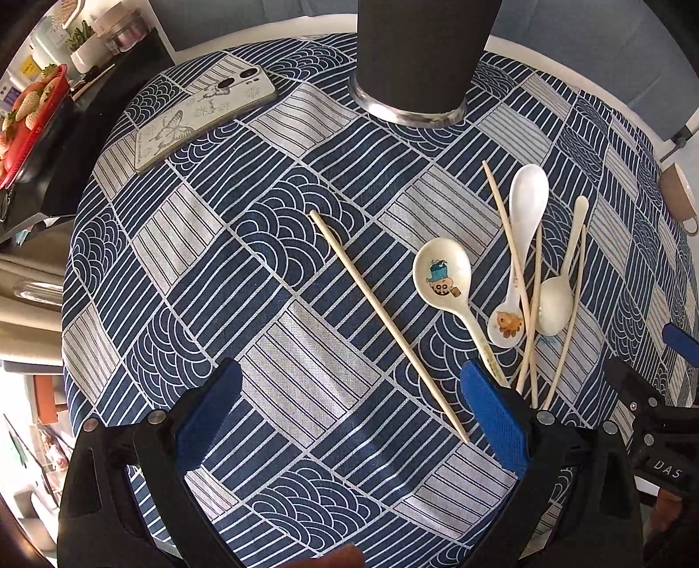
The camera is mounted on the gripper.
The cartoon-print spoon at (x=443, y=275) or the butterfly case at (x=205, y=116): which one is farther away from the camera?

butterfly case

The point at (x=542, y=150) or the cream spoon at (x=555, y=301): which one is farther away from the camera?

point at (x=542, y=150)

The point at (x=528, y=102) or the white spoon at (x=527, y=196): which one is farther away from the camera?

point at (x=528, y=102)

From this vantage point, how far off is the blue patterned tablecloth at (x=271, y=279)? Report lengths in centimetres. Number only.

17.2

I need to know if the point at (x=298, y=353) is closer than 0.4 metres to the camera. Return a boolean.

true

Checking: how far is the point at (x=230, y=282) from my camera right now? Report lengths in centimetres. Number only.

17.2

